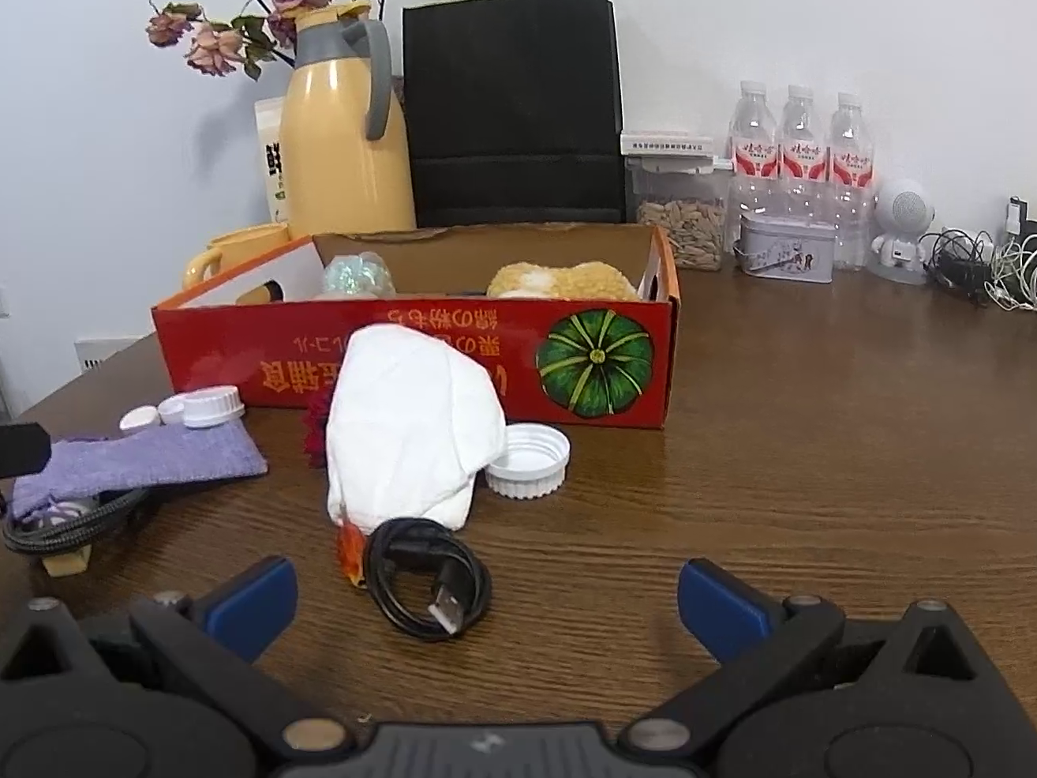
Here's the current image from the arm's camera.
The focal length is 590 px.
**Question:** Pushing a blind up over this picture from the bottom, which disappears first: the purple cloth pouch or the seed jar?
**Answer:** the purple cloth pouch

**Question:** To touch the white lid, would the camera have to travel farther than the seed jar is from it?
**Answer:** no

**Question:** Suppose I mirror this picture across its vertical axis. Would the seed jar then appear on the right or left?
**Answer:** left

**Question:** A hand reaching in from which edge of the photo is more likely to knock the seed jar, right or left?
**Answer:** right

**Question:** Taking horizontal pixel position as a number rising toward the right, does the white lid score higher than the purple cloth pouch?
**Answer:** yes

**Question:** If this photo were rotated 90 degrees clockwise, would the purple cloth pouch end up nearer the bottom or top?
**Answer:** top

